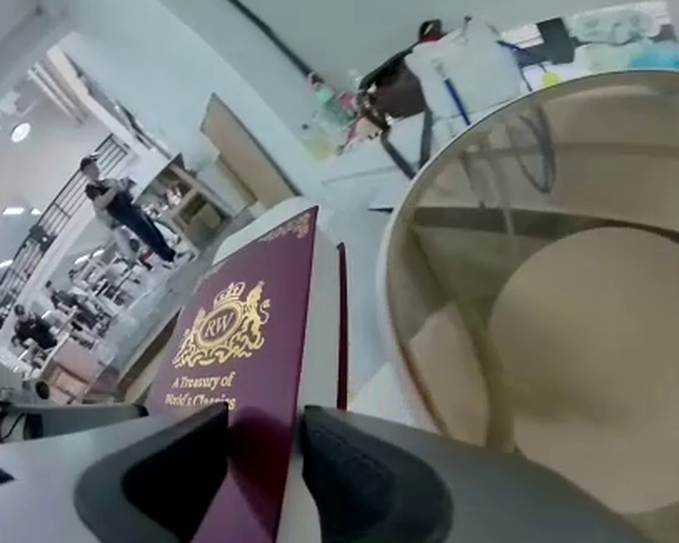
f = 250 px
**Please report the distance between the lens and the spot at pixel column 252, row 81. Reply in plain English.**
Estimated at 0.899 m.

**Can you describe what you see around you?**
A dark red hardcover book with gold decoration stands close to my gripper, next to a large, round, see-through container. Behind them are a light surface with assorted items and a pale wall. On the left, a person stands in a big, bright indoor space with more people and equipment farther back.

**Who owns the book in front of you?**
I can't tell from the photo.

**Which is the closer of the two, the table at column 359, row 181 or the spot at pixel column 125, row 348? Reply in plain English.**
The table at column 359, row 181, it seems.

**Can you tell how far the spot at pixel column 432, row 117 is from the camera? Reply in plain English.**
About 0.629 m from the camera.

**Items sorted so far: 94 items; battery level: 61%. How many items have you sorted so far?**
I have sorted 94 items so far.

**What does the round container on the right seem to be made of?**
Clear plastic or glass

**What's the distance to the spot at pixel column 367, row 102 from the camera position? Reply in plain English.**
About 0.809 m.

